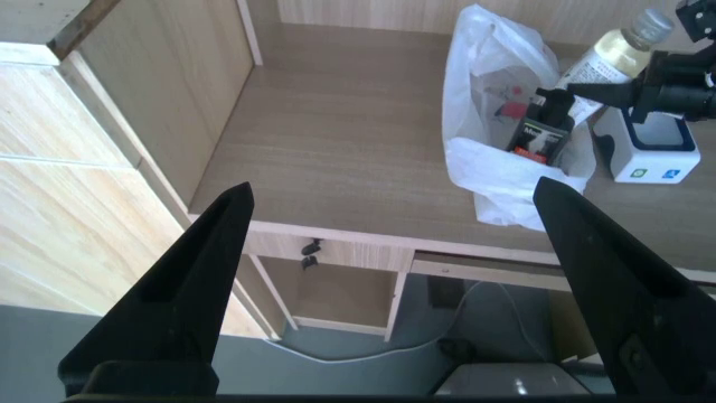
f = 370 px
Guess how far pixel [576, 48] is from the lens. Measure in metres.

0.717 metres

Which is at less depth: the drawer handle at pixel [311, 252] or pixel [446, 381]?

the drawer handle at pixel [311, 252]

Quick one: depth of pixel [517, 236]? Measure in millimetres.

491 millimetres

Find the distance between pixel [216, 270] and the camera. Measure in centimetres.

9.9 centimetres

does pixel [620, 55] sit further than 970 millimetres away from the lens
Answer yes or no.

no

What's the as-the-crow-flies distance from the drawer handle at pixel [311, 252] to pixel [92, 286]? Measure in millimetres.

608 millimetres

